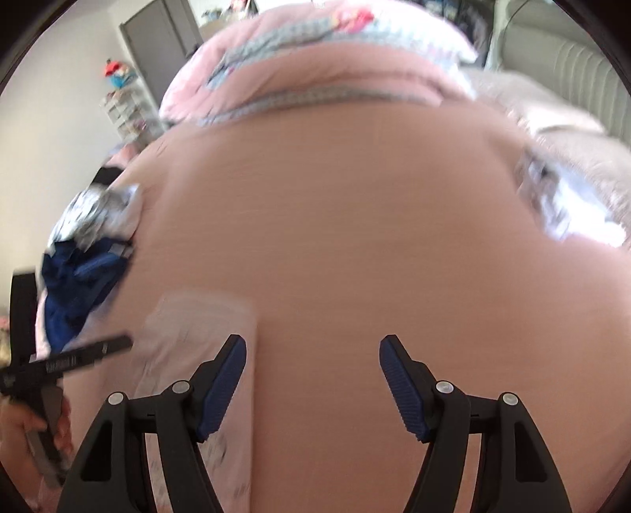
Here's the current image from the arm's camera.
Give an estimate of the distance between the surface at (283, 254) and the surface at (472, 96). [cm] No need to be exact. 61 centimetres.
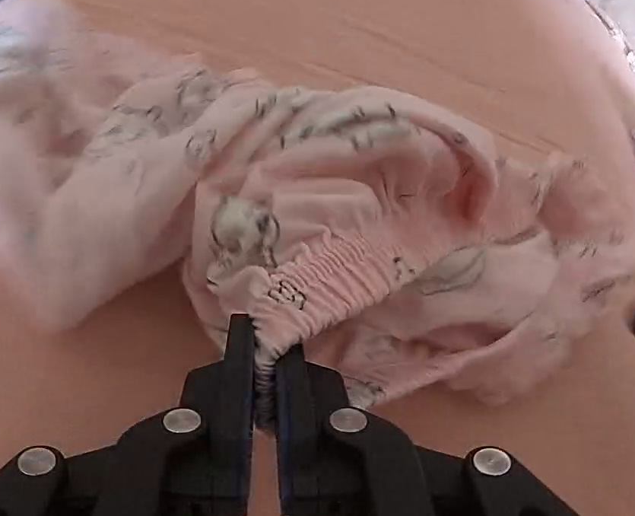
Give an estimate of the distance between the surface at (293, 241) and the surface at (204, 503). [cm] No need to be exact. 7 centimetres.
